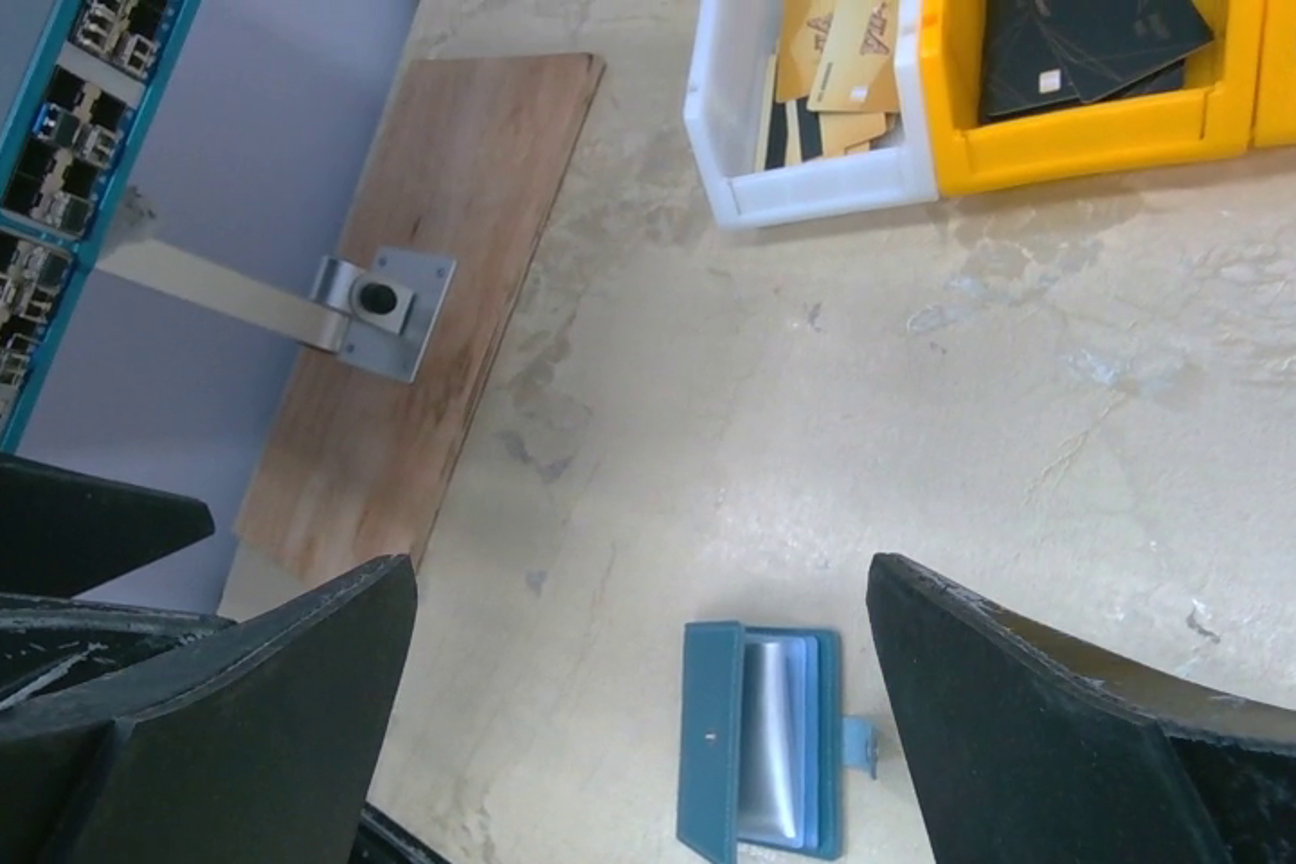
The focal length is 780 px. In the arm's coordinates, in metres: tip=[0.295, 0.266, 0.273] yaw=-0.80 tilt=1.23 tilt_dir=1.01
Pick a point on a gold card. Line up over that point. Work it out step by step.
Gold card: pixel (857, 76)
Spot straight below the gripper: (957, 662)
Gap right in the image ≈ -0.002 m
Gap up in the image ≈ 0.305 m
Image right, in the arm's axes = (cos(yaw), sin(yaw)) = (cos(-0.80), sin(-0.80)) = (0.697, -0.717)
Image up, in the arm's axes = (-sin(yaw), cos(yaw)) = (0.717, 0.697)
Move = gap right · image right + gap up · image up = -0.002 · (0.697, -0.717) + 0.305 · (0.717, 0.697) = (0.217, 0.214) m
New position = tip + move = (0.295, 0.266) + (0.217, 0.214) = (0.512, 0.480) m
Distance to move = √(0.217² + 0.214²) = 0.305 m
Lined up before moving (within 0.02 m)? 0.305 ≥ 0.02, so no
